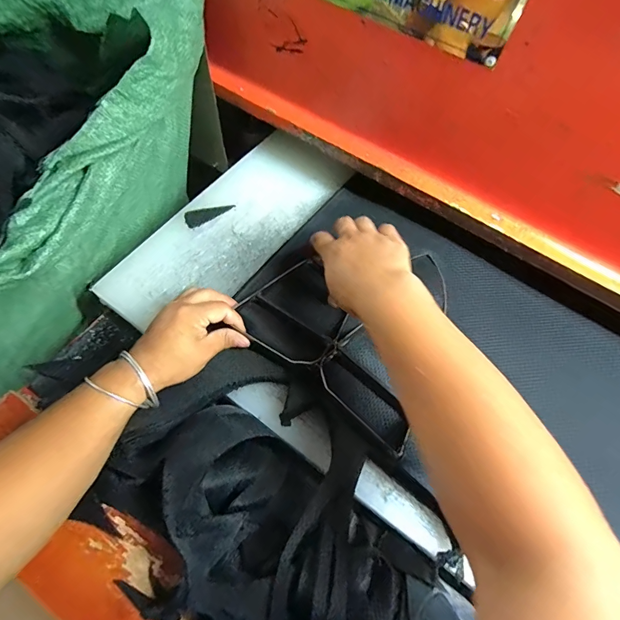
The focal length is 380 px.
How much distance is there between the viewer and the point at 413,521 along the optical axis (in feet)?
1.26

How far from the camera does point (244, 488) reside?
15.42 inches

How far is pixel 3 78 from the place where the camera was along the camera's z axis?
1.302 ft

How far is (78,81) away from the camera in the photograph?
44.8 cm

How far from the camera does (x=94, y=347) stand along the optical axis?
0.48 metres

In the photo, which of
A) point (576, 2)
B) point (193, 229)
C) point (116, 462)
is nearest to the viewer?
point (576, 2)

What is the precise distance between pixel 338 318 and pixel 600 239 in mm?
309

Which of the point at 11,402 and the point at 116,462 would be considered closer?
the point at 116,462

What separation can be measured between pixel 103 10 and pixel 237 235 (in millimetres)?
287

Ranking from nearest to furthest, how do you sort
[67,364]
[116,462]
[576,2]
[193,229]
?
[576,2] < [116,462] < [67,364] < [193,229]

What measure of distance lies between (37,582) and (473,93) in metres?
0.63

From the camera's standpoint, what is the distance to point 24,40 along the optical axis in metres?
0.46

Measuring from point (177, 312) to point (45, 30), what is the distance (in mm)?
398

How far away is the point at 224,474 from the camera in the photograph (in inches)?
15.16

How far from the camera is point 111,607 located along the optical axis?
35.0cm

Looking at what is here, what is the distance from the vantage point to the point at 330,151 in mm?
516

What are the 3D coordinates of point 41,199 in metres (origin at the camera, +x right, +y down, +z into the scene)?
(-0.270, -0.112, 0.385)

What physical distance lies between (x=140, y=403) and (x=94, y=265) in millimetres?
254

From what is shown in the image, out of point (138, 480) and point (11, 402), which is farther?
point (11, 402)

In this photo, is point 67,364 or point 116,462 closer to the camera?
point 116,462

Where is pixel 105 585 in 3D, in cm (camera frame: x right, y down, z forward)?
(-19.4, 26.1, 35.9)

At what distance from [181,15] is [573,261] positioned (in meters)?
0.52

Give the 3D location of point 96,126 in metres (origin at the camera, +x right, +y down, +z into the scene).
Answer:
(-0.223, -0.191, 0.398)
